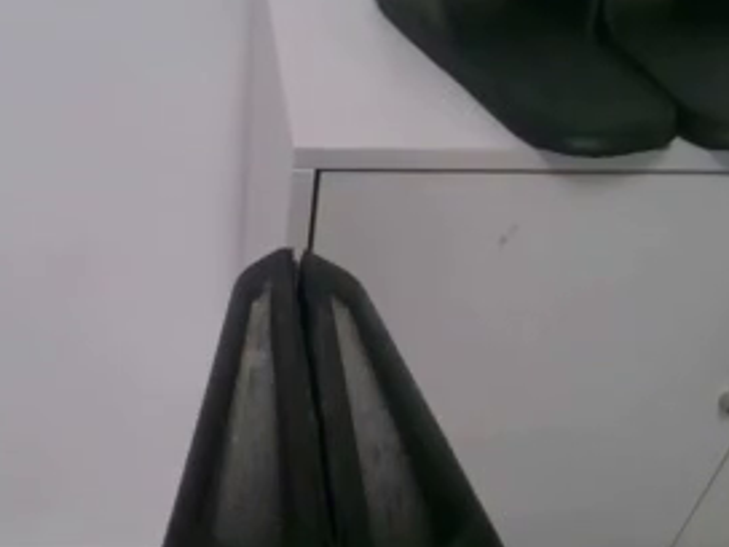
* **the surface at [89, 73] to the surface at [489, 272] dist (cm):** 31.1
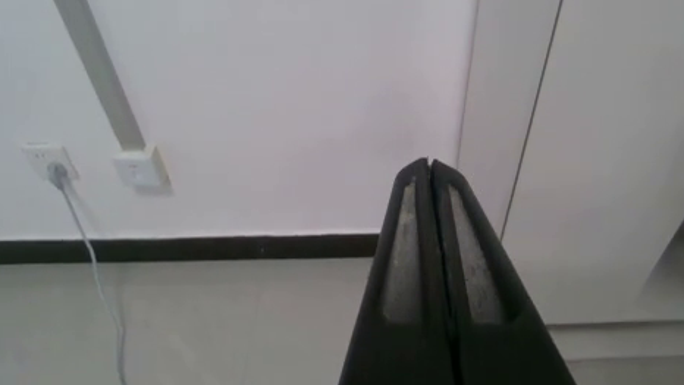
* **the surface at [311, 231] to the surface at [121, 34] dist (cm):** 43.3
